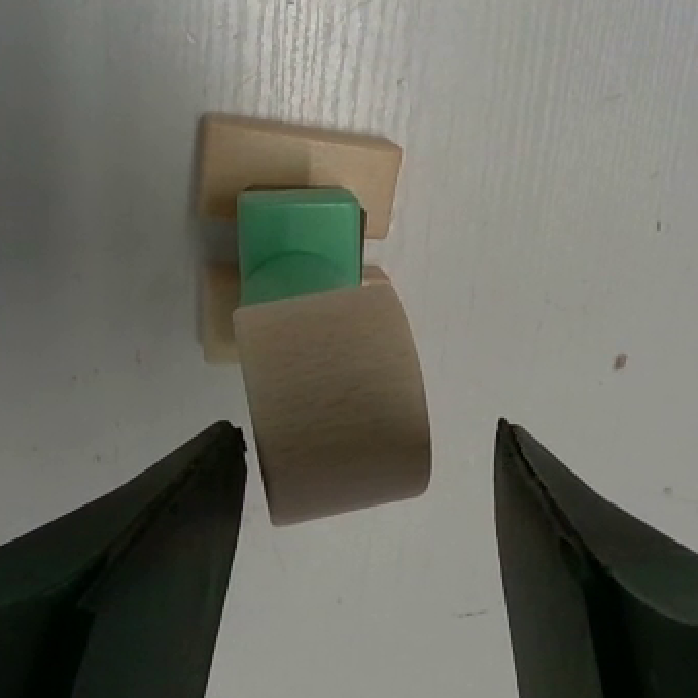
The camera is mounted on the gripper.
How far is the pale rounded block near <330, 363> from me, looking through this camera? 137 mm
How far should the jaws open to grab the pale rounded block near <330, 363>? 29 mm
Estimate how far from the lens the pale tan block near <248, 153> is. 237 mm
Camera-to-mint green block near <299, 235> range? 205 mm
